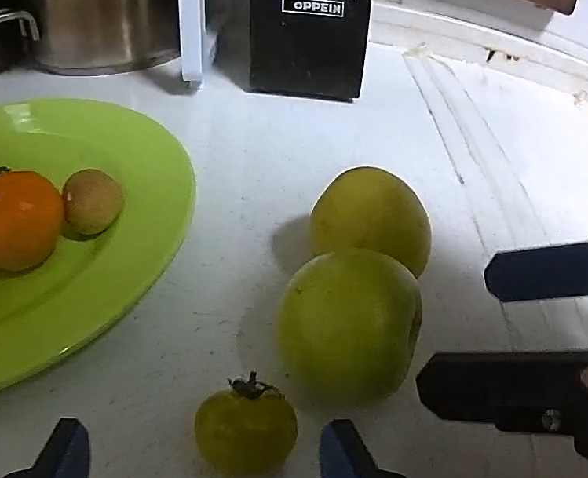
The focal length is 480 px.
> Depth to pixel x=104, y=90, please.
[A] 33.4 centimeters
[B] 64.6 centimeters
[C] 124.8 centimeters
A
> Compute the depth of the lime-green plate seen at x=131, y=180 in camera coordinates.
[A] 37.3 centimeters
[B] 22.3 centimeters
B
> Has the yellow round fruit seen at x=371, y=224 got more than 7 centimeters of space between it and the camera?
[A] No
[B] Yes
B
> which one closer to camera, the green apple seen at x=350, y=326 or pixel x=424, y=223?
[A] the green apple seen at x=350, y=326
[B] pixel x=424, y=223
A
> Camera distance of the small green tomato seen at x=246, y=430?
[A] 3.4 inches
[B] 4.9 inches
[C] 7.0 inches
B
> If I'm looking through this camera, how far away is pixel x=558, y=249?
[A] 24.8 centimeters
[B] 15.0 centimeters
B
